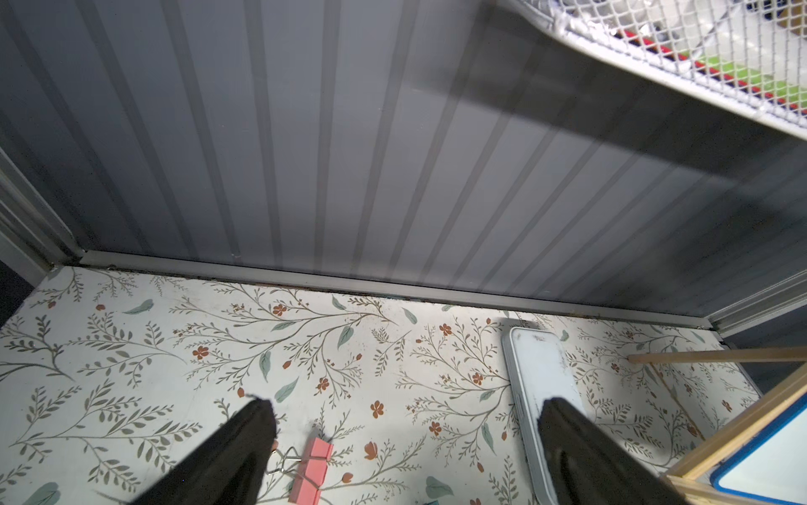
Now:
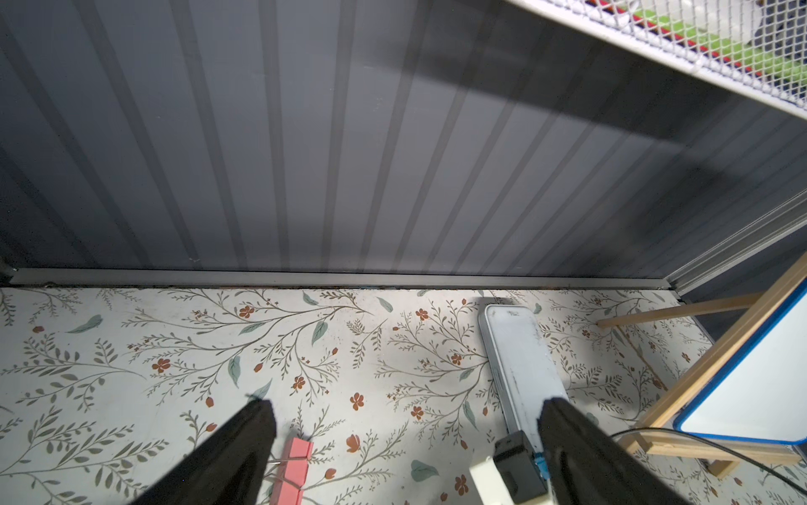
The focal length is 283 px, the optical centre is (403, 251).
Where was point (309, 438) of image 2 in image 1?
[329, 440]
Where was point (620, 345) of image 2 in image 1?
[652, 384]
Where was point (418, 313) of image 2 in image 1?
[441, 328]
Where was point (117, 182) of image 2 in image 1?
[180, 181]
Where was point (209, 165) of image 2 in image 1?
[260, 171]
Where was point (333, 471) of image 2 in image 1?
[350, 476]
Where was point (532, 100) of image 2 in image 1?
[575, 128]
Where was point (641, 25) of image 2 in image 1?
[702, 72]
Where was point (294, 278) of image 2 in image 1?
[324, 282]
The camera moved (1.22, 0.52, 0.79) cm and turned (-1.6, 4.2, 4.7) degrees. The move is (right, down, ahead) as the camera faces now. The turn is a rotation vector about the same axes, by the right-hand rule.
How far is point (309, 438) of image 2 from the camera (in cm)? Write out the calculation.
Match in image 1: (329, 440)
Lens distortion: small, but non-square pixels can throw off triangulation
Depth ≈ 30.0 cm
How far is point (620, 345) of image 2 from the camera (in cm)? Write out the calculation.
Match in image 1: (652, 384)
Lens distortion: small, but non-square pixels can throw off triangulation
Depth ≈ 49.3 cm
